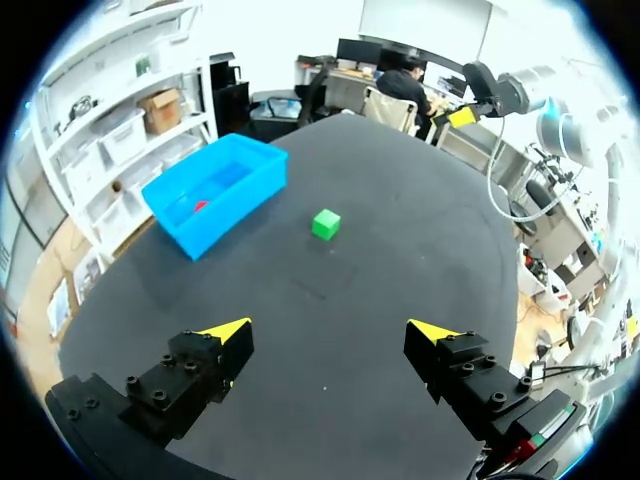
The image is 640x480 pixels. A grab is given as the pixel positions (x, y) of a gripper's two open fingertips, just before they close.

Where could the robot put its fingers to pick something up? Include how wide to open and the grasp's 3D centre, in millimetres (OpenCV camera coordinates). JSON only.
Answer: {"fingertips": [[307, 216], [351, 230]], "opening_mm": 74, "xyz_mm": [0, -34, 332]}

